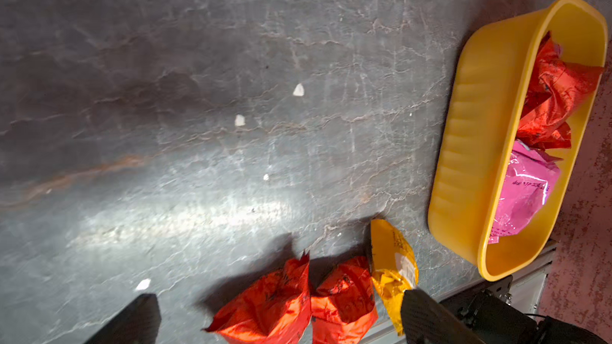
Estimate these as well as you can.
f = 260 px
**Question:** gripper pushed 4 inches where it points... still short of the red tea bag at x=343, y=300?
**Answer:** no

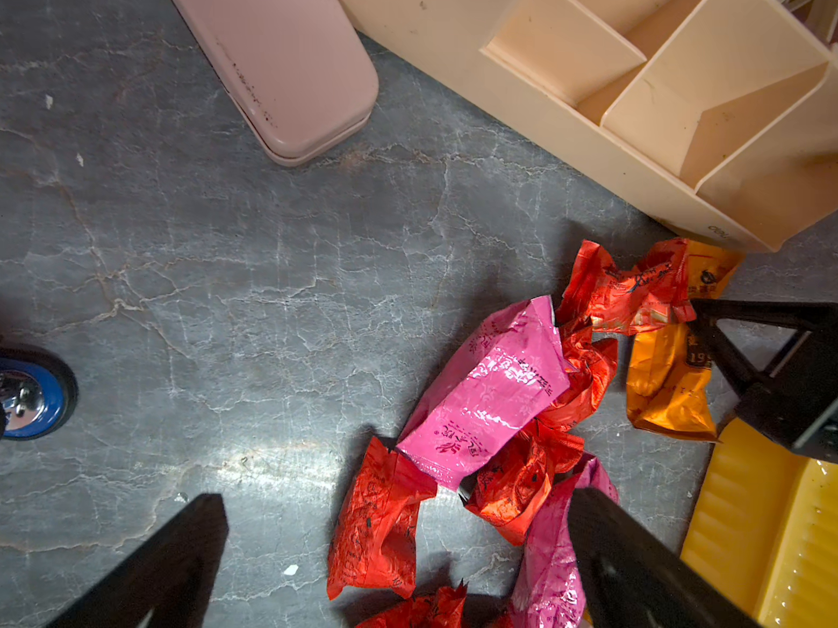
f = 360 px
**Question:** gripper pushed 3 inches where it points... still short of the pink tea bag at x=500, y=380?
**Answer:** yes

